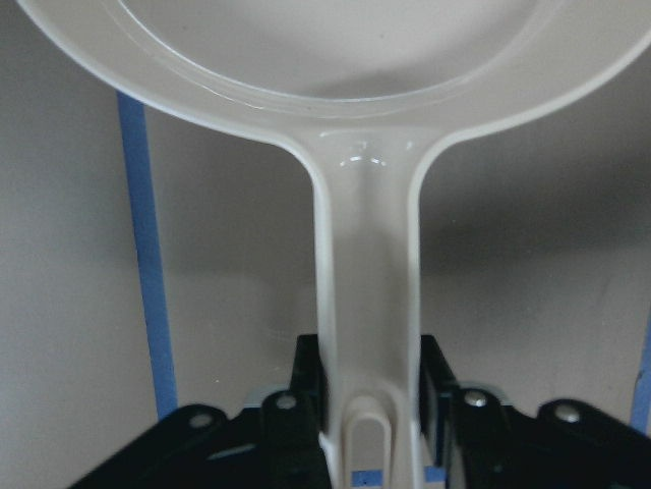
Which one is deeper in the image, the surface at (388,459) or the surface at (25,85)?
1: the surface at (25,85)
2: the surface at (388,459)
1
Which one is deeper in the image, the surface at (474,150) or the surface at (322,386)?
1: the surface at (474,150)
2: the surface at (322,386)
1
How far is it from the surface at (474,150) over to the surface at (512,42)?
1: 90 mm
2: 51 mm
2
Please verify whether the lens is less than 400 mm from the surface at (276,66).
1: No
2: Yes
2
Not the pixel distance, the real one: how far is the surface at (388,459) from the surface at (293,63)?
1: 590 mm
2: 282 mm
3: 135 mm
3
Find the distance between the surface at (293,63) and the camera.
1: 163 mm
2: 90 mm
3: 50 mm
1
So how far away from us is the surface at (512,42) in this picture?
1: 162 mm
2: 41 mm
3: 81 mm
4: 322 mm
1
